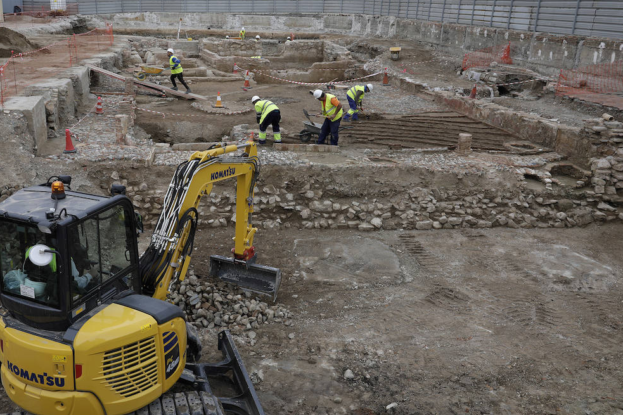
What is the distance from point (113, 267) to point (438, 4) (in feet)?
83.1

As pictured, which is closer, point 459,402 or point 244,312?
point 459,402

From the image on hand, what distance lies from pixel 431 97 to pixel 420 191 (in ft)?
24.1

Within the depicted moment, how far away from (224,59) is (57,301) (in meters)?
21.5

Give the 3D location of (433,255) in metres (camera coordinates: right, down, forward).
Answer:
(1.96, 0.79, 9.46)

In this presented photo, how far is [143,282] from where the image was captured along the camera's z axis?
18.9 feet

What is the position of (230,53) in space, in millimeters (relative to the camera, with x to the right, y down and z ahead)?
(-4102, -7731, 28736)

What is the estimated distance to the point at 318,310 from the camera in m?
7.73

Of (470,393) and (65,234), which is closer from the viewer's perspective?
(65,234)

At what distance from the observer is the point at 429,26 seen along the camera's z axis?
86.4ft

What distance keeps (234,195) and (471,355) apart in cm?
510

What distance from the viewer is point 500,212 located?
35.9ft

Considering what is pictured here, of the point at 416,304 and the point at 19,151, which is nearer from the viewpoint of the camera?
the point at 416,304

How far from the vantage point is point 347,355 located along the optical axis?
6747 millimetres

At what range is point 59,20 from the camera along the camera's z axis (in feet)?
103

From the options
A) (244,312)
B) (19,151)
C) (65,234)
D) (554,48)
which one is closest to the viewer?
(65,234)

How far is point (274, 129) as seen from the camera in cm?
1228

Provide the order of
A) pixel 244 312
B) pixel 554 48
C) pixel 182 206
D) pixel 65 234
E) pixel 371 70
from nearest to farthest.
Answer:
pixel 65 234 < pixel 182 206 < pixel 244 312 < pixel 554 48 < pixel 371 70

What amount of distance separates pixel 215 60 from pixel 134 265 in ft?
68.6

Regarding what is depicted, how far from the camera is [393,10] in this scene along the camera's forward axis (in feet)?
103

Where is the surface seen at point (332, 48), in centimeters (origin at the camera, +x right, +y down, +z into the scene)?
(97, -774, 2830)

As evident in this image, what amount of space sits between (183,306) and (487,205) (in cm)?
629

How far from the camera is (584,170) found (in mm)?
12151
